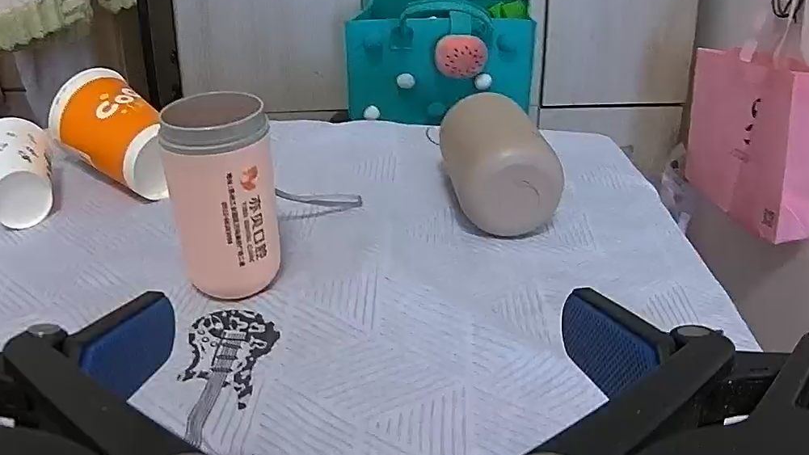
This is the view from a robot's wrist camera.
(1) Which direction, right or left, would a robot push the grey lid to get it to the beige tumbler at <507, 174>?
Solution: Right
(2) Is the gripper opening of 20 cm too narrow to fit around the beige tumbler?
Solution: No
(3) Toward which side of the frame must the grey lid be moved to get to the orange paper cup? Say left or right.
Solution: Left
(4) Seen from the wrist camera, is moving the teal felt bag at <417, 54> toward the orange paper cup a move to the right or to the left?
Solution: Left
